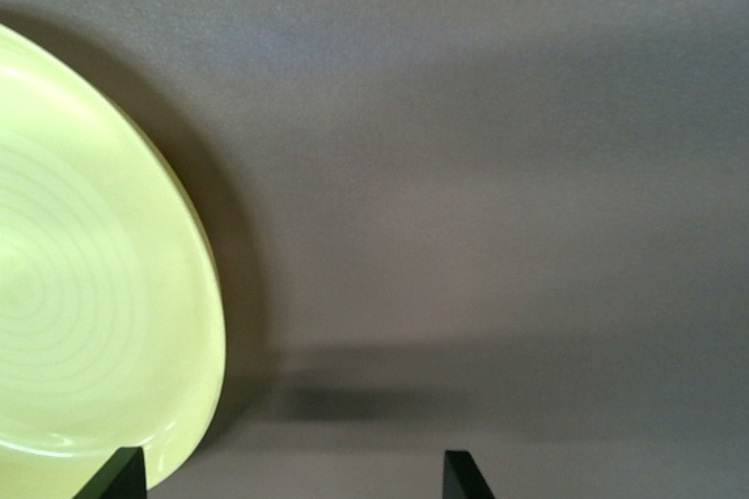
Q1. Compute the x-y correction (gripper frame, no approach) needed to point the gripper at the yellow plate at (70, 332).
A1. 8.7 cm left, then 3.7 cm up.

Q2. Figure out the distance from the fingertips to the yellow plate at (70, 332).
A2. About 9.8 cm.

